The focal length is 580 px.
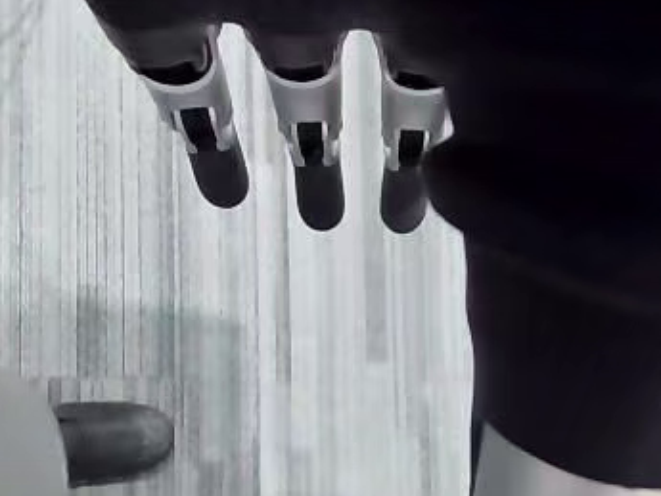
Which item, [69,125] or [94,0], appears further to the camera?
[69,125]

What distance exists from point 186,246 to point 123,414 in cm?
17.5

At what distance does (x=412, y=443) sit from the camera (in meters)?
0.679

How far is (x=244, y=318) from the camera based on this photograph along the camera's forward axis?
0.637m

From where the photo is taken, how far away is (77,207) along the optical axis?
602 mm

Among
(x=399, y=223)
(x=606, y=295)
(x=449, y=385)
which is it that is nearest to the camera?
(x=606, y=295)

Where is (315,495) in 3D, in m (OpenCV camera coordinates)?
(-0.018, 0.272, 0.624)

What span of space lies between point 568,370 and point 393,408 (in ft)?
2.130

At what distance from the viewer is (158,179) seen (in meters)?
0.635

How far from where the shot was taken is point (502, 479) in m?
0.071

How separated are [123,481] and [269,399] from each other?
0.500 ft

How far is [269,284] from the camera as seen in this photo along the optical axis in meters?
0.656

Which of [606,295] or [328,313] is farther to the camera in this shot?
[328,313]

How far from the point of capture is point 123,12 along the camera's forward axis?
7.9 cm

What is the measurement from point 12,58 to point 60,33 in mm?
50

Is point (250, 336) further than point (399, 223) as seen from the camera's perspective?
Yes

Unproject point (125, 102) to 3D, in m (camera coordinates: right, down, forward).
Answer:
(-0.199, -0.141, 0.640)

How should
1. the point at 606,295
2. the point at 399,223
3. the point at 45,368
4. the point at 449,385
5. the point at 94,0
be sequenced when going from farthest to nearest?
the point at 449,385 → the point at 45,368 → the point at 399,223 → the point at 94,0 → the point at 606,295

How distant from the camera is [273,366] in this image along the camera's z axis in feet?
2.089

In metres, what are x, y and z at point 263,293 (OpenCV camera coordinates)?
(-0.072, 0.052, 0.650)

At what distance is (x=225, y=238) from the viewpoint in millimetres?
648

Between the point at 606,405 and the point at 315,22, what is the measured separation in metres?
0.053

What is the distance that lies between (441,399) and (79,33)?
1.803 ft
